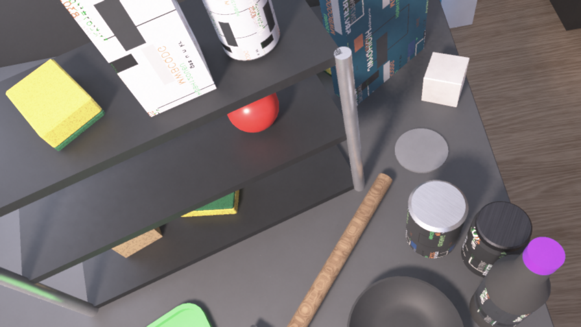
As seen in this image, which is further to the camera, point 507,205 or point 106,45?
point 507,205

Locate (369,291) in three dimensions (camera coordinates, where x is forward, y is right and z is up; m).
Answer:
(0.596, 0.108, -0.176)

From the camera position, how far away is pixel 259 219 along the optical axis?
701mm

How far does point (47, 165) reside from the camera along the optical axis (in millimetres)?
454

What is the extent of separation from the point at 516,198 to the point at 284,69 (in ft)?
4.26

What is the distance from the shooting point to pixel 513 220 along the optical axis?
51.6cm

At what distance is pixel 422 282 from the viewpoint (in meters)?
0.58

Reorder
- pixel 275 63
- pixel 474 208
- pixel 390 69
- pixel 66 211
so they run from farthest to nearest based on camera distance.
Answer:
1. pixel 390 69
2. pixel 474 208
3. pixel 66 211
4. pixel 275 63

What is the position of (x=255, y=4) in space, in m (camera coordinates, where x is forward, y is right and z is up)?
(0.419, -0.034, 0.154)

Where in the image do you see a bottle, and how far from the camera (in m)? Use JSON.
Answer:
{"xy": [517, 285], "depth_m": 0.431}

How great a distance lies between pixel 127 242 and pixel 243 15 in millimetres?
432

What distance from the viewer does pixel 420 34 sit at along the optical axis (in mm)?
791

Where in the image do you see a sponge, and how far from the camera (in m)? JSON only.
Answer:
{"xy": [54, 104], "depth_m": 0.456}

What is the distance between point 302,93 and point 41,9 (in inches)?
26.47

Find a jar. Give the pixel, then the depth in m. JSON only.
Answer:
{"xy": [495, 235], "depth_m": 0.511}

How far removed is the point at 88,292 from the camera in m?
0.69

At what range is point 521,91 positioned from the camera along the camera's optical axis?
1.69 meters

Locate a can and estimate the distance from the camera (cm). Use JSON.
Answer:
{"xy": [435, 218], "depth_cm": 54.5}

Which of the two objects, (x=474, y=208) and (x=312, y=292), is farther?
(x=474, y=208)

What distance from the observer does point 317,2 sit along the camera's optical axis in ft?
3.12

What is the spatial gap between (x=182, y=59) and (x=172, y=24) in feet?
0.13
